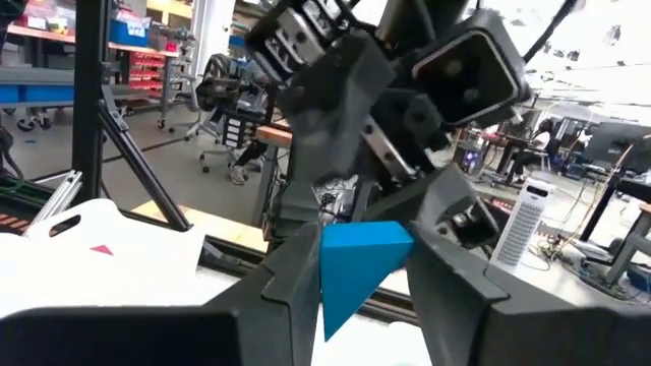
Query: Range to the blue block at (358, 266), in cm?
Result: That's 9.0 centimetres.
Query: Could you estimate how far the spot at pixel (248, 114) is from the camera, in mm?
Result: The spot at pixel (248, 114) sits about 1931 millimetres away.
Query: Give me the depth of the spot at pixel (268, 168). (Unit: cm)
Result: Looks like 190.8 centimetres.
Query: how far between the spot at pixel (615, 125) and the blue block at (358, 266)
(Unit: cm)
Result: roughly 439.1 centimetres
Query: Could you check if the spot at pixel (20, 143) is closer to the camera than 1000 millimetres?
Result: Nope
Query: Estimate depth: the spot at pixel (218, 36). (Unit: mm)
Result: The depth is 4939 millimetres.
